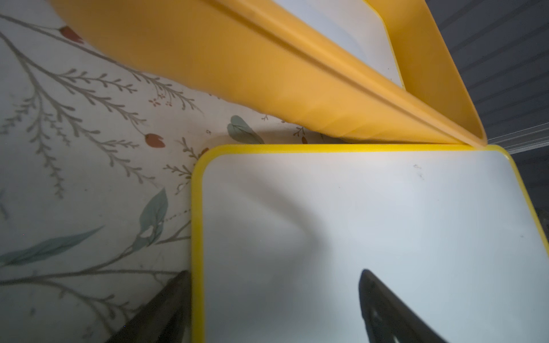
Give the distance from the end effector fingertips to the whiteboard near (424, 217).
Estimated at 121mm.
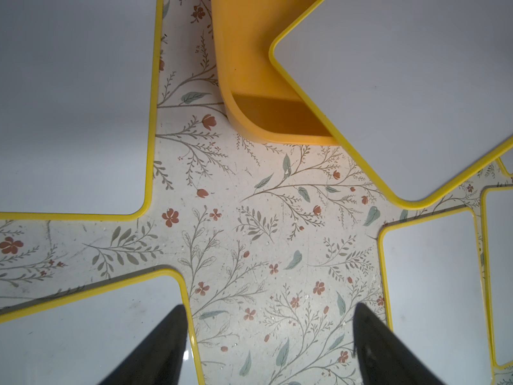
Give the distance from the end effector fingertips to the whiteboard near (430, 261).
Estimated at 357mm.
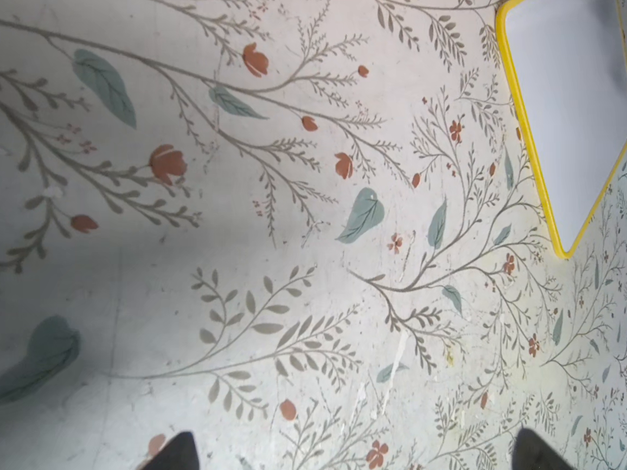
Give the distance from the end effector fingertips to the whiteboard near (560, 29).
Estimated at 388mm.
